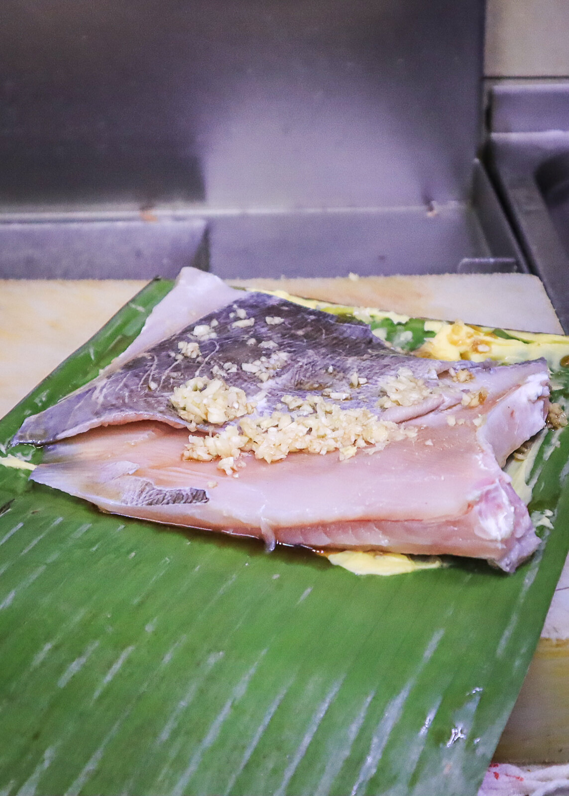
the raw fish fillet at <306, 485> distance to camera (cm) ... 55.3
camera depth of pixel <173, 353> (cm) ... 62.3
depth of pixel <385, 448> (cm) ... 55.6
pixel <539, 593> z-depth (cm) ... 51.0
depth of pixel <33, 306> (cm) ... 78.7
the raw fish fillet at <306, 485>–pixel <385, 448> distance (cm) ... 4.6
